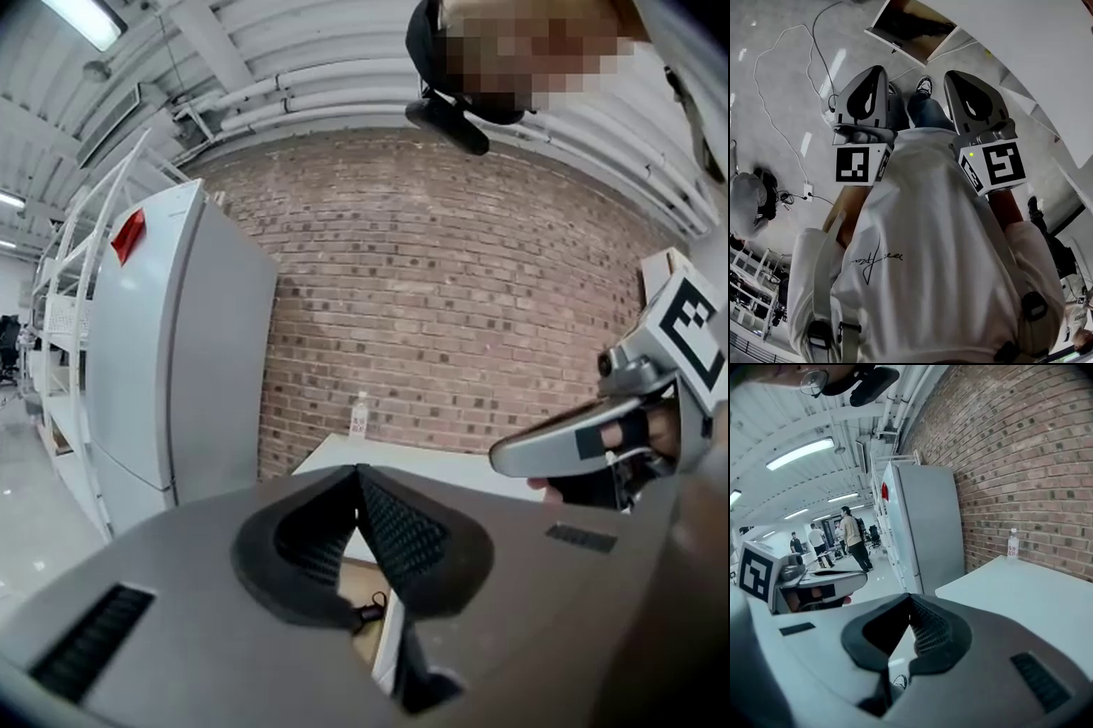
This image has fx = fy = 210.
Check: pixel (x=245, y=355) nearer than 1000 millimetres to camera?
Yes
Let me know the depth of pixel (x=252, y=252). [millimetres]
673 millimetres
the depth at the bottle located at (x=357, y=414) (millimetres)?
817 millimetres
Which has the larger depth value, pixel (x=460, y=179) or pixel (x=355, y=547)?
Pixel (x=460, y=179)
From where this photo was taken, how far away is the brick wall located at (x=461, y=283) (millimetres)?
865 millimetres
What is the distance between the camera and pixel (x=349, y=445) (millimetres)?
834 millimetres
